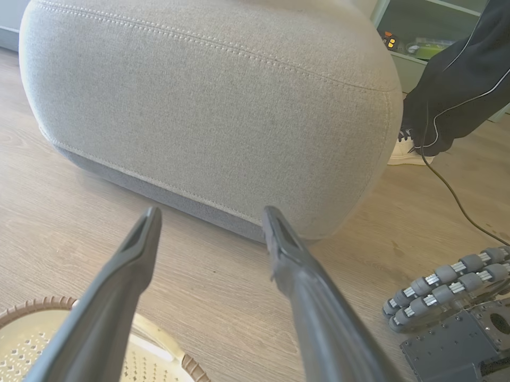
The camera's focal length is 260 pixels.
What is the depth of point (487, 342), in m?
0.271
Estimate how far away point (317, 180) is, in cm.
32.7
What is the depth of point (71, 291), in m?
0.397
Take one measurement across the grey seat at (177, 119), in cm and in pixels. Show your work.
Physical span ≈ 54.8 cm
Endpoints: (37, 119), (400, 119)
Span in the image = 400 − 37 = 363 px
